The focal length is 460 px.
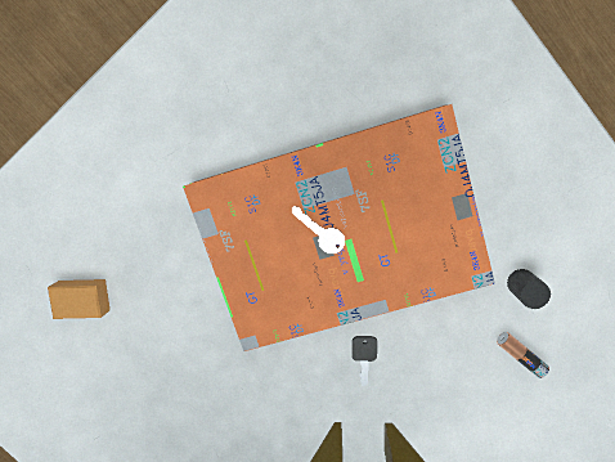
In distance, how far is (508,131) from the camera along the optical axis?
1.210 ft

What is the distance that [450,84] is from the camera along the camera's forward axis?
14.31 inches

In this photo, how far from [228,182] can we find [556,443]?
38.9cm

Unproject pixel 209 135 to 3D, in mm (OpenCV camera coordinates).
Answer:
(-82, -79, 387)

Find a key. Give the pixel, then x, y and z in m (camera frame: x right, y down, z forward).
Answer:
[324, 234], at (0.014, 0.003, 0.376)

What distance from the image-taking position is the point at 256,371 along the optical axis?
1.427 ft

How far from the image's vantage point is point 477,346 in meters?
0.414

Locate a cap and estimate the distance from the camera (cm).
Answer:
[529, 288], 36.6 cm

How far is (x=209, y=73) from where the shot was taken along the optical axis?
37.5cm

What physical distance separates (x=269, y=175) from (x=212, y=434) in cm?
26.1

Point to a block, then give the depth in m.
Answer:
(79,299), 0.409 m

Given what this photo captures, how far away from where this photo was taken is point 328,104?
0.374 metres

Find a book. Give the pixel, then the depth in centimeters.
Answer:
(377, 212), 37.2 centimeters

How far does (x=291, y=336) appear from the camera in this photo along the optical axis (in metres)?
0.403

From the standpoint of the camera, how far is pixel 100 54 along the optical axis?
1.159 meters

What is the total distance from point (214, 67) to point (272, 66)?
0.047 metres

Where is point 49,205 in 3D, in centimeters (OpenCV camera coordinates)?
(-22.3, -2.3, 41.1)

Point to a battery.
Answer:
(523,354)
